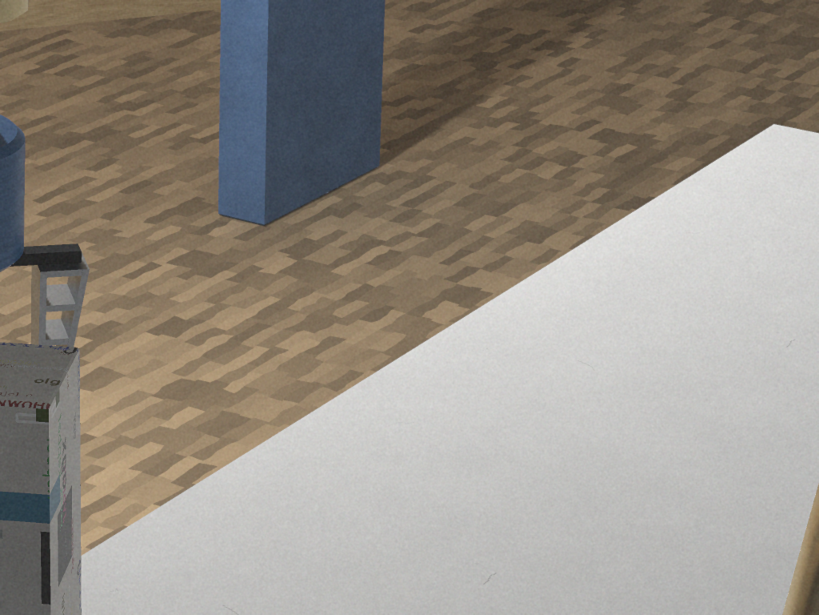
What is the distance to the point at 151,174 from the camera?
13.175 ft

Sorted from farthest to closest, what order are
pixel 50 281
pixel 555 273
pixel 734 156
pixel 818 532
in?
pixel 50 281
pixel 734 156
pixel 555 273
pixel 818 532

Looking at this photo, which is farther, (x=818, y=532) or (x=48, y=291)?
(x=48, y=291)

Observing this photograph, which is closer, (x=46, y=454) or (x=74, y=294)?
(x=46, y=454)

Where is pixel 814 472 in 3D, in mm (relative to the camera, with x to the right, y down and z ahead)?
(230, 94, 1664)

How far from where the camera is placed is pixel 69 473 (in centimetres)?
103.6

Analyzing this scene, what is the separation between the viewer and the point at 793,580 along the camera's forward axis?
986 mm

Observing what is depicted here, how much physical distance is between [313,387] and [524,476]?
1714 millimetres

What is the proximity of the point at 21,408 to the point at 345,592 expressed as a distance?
0.536 metres

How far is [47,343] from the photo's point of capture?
138.3 cm

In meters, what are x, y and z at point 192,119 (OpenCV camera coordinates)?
(-0.315, -0.272, 4.248)

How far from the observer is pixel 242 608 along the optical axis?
4.873 feet

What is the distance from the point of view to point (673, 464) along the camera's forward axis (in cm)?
166.7

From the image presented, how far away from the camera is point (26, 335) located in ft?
11.366

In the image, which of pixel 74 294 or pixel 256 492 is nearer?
pixel 74 294

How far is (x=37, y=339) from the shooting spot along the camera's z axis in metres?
1.383

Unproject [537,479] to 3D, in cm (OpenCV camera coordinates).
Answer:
(7.2, 9.6, 164.3)

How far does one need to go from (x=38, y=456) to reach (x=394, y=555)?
57.0 centimetres

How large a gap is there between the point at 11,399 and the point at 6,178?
0.345 metres

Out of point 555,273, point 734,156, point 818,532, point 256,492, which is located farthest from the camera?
point 734,156

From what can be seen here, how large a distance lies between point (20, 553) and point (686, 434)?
0.757 meters

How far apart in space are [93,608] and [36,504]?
485 millimetres

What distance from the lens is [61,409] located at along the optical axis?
1013mm
